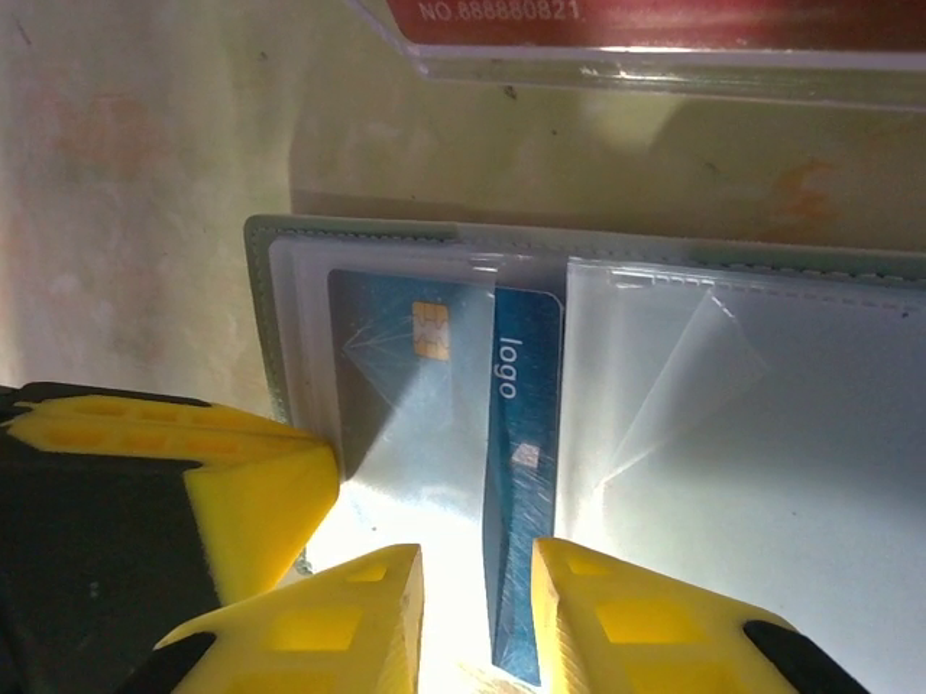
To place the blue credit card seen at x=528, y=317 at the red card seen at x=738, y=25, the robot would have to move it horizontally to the right in the image.
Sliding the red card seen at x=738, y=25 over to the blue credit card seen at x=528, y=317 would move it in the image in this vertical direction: down.
